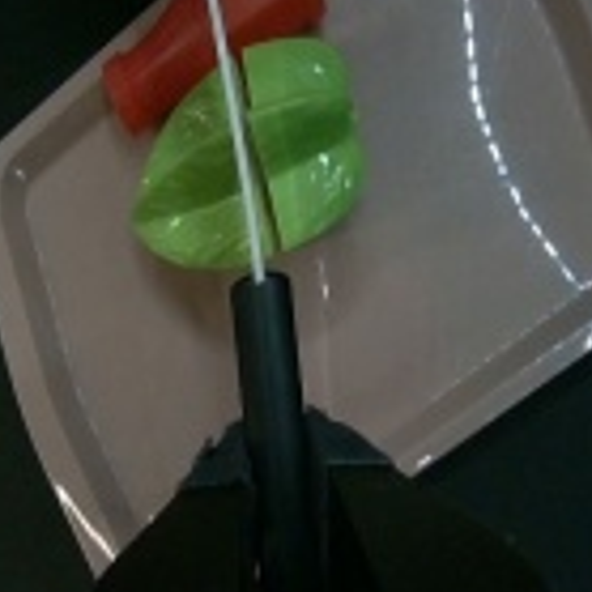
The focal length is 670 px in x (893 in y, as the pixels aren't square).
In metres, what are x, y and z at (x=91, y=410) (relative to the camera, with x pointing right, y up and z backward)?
(-0.075, -0.032, -0.240)

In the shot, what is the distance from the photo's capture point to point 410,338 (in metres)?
0.233

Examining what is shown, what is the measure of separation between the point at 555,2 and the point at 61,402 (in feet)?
0.655

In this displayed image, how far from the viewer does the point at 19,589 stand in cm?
23.8

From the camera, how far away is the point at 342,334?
236 millimetres

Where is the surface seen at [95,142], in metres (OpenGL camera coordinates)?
(-0.075, 0.043, -0.250)

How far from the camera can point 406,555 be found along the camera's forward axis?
8.9cm

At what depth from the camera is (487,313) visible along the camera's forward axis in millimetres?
232

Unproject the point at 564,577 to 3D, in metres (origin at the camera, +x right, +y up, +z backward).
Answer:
(0.089, -0.070, -0.222)

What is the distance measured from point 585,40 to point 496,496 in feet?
0.385

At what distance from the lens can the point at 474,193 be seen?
237 mm

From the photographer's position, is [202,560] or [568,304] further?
[568,304]

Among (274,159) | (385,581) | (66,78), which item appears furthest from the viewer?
(66,78)

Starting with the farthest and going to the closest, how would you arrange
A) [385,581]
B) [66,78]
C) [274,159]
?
[66,78] > [274,159] > [385,581]

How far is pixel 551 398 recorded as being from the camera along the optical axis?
0.229 metres

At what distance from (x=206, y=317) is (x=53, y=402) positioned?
0.059 m

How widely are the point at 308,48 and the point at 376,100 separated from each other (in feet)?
0.132

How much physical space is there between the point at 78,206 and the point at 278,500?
16.3cm

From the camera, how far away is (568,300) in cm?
23.0

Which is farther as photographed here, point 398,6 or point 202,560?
point 398,6

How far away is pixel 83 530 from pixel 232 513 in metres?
0.146

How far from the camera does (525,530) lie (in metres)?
0.225
